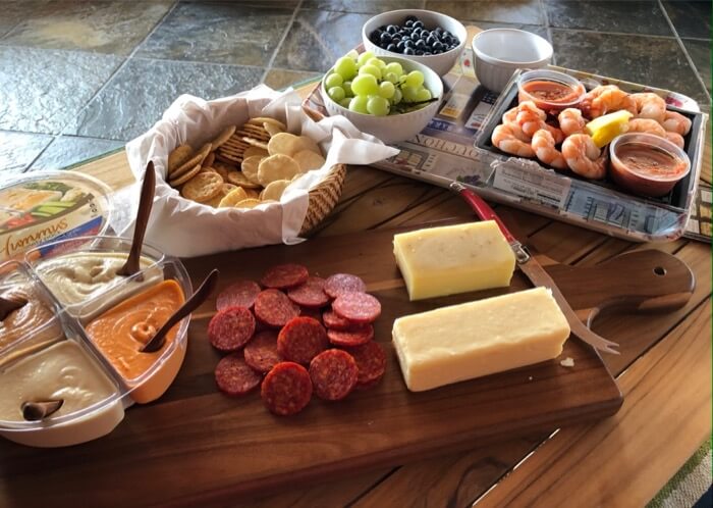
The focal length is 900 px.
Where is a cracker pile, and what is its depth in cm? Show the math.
Position in the image: (243, 164)
Edge pixels: (168, 181), (319, 148)
Apparent span = sqrt((319 - 168)**2 + (181 - 148)**2) = 155 px
Actual span ~ 14.6 cm
Distance = focal length * actual span / apparent span = 900 * 14.6 / 155 = 84.8 cm
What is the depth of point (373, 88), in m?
0.881
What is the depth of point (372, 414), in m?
0.692
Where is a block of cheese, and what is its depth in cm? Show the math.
Position in the image: (480, 339)
Edge pixels: (398, 357), (565, 318)
Apparent span = sqrt((565 - 398)**2 + (357 - 318)**2) = 171 px
Actual span ~ 13.3 cm
Distance = focal length * actual span / apparent span = 900 * 13.3 / 171 = 70.0 cm
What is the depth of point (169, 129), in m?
0.853
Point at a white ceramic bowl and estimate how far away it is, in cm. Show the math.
Position in the image: (393, 120)
Edge pixels: (330, 115), (442, 97)
Apparent span = sqrt((442 - 330)**2 + (115 - 97)**2) = 113 px
Actual span ~ 11.2 cm
Distance = focal length * actual span / apparent span = 900 * 11.2 / 113 = 89.2 cm
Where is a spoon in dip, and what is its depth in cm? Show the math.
Position in the image: (141, 223)
Edge pixels: (129, 275), (153, 161)
Apparent span = sqrt((153 - 129)**2 + (275 - 161)**2) = 116 px
Actual span ~ 9.4 cm
Distance = focal length * actual span / apparent span = 900 * 9.4 / 116 = 72.9 cm
